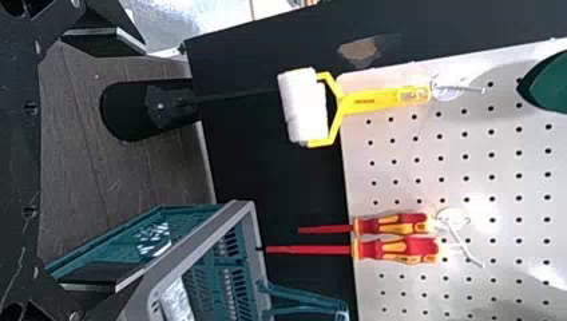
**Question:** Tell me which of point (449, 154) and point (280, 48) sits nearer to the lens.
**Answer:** Going with point (449, 154).

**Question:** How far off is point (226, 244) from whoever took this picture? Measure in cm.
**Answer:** The camera is 41.4 cm from point (226, 244).

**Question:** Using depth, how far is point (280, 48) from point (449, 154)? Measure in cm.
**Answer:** Around 29.7 cm.

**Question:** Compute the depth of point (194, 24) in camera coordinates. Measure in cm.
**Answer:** About 136.6 cm.

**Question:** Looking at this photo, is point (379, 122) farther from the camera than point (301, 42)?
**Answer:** No.

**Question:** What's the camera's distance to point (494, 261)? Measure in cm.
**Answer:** Around 38.5 cm.

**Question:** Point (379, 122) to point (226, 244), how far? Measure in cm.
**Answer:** About 27.3 cm apart.

